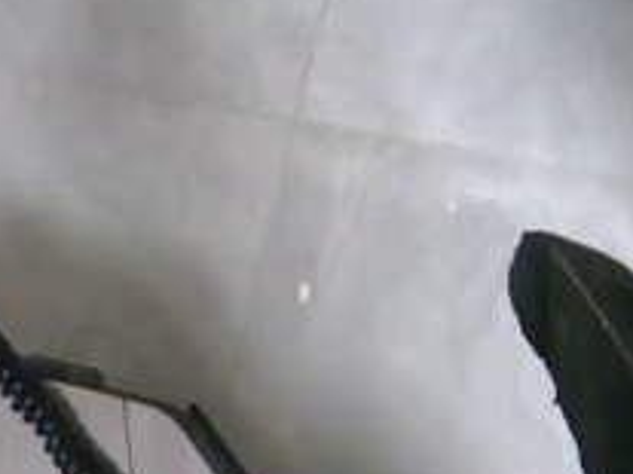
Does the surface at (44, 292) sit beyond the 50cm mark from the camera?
yes

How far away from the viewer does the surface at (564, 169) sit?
~78.9cm

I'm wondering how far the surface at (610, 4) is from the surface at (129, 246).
~39.7cm

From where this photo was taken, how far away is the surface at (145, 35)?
~81.2cm

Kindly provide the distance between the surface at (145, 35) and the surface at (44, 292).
~22.6cm

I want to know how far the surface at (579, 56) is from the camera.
~80.2cm

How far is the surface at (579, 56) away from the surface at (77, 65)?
~38.1cm

